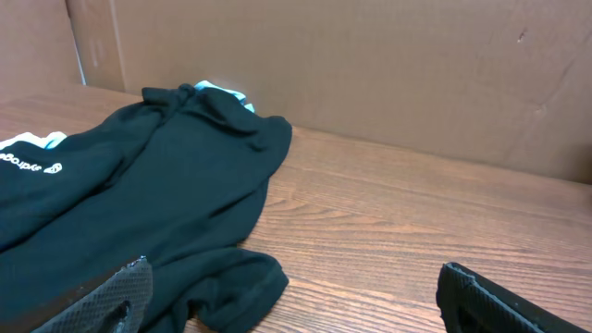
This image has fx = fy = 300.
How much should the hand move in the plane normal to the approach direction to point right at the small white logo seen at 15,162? Left 328 millimetres; down 75 millimetres.
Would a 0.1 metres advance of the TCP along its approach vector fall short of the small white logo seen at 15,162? Yes.
